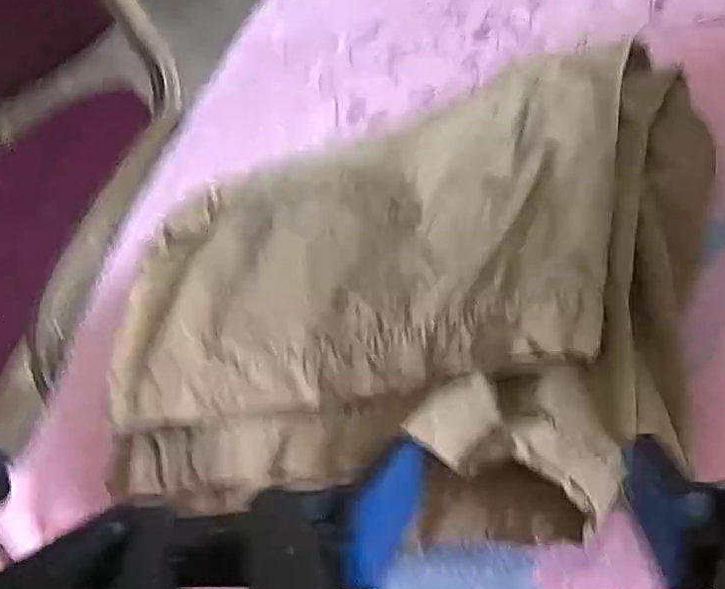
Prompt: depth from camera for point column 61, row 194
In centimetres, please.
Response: 62.1 centimetres

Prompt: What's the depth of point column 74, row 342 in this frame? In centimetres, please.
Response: 50.9 centimetres

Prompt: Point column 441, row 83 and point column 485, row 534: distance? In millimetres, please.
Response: 292 millimetres

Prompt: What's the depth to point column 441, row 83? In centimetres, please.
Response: 43.2 centimetres

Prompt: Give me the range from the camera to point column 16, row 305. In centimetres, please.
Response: 54.9 centimetres

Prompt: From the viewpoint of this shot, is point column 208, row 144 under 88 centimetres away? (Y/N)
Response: Y

